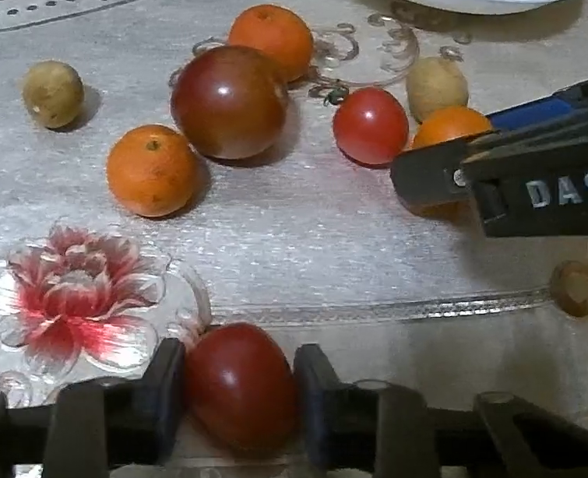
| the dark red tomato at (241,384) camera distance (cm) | 14.0 |
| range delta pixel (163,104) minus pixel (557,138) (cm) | 10.3 |
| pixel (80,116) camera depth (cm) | 21.9 |
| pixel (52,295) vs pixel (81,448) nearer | pixel (81,448) |
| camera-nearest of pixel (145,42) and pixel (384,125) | pixel (384,125) |
